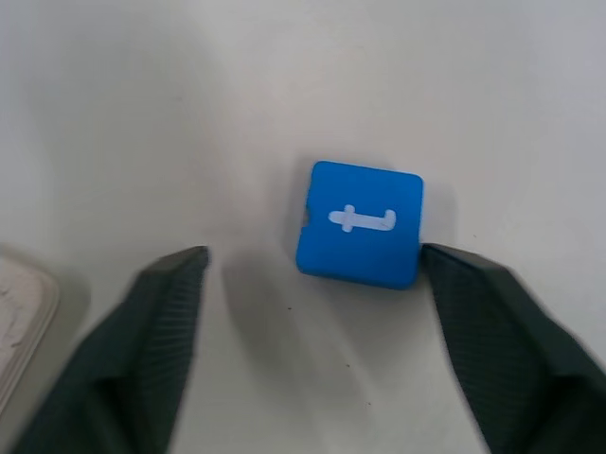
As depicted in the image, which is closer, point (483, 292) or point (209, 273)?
point (483, 292)

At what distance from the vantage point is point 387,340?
0.100m

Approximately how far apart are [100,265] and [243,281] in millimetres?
42

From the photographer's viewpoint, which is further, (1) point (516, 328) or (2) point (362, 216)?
(2) point (362, 216)

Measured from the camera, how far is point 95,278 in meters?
0.107

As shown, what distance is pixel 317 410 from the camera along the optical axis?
0.096 m

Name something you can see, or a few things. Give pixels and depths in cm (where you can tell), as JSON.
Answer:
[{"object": "wooden tray", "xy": [19, 306], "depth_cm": 10.3}, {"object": "pale table", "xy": [143, 105]}, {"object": "blue letter block", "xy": [360, 224], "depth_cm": 10.1}]

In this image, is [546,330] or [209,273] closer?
[546,330]

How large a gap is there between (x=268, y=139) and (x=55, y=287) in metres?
0.076

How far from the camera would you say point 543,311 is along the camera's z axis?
6.6 cm

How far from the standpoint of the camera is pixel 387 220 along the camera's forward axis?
10.0 centimetres

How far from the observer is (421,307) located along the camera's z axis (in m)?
0.102

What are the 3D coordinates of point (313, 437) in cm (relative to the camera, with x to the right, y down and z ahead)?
(0.4, 5.3, 9.4)

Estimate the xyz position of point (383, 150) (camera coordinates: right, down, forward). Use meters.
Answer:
(0.027, -0.024, 0.117)

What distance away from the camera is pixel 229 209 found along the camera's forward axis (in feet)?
0.373

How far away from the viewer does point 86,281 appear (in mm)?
106

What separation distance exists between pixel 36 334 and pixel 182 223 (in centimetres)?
4.8

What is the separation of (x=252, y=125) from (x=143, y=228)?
4.8cm
